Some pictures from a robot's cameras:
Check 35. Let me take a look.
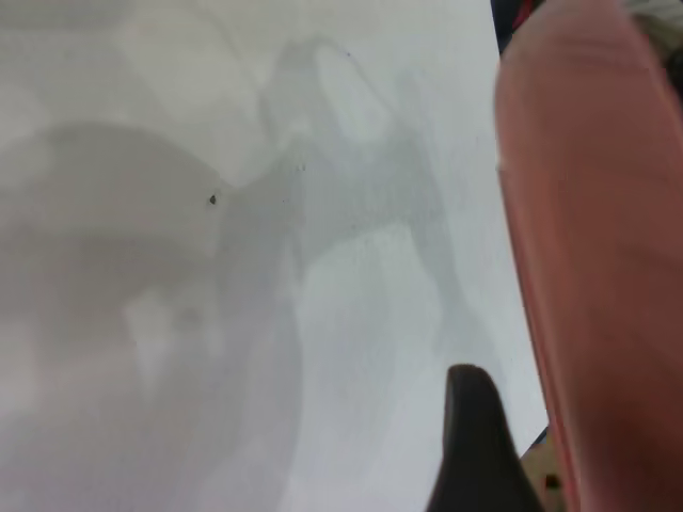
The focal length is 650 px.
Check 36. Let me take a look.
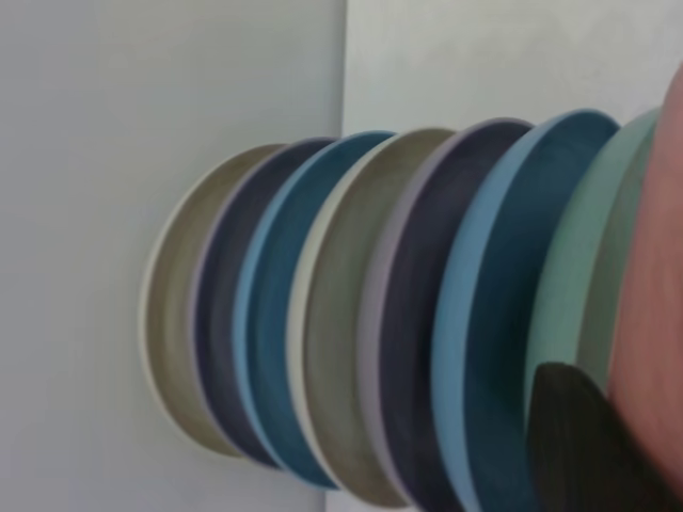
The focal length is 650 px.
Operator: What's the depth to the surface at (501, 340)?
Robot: 248 millimeters
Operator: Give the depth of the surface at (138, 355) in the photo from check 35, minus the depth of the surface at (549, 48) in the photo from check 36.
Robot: -157 millimeters
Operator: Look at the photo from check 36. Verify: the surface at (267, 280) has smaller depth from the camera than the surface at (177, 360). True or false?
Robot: true
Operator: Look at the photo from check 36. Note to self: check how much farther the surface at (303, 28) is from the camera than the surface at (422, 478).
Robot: 251 millimeters
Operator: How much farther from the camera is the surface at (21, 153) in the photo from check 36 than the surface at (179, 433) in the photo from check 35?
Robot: 117 millimeters
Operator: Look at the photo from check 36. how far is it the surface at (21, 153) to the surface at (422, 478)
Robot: 305 millimeters
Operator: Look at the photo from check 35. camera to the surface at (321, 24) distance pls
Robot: 427 millimeters
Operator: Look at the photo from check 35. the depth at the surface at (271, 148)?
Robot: 365 millimeters
